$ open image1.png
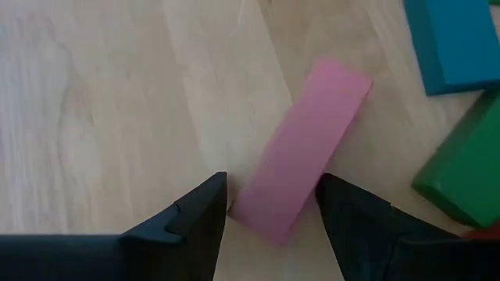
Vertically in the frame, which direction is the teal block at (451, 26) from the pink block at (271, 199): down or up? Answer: up
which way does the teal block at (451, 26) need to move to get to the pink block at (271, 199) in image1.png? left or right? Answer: left
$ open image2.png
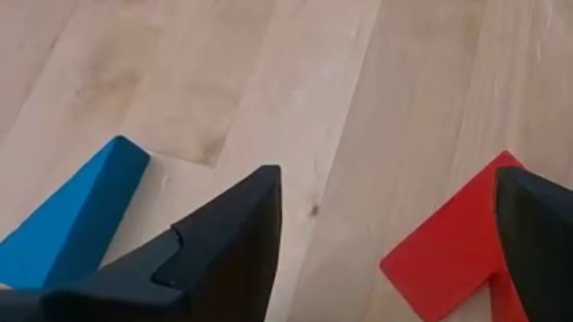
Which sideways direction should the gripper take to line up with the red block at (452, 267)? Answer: right
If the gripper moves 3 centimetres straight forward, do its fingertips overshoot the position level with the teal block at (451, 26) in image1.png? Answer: Yes
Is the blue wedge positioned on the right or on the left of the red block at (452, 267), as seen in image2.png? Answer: left
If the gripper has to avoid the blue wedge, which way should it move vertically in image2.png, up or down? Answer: up
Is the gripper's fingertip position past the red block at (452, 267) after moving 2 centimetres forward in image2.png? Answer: No
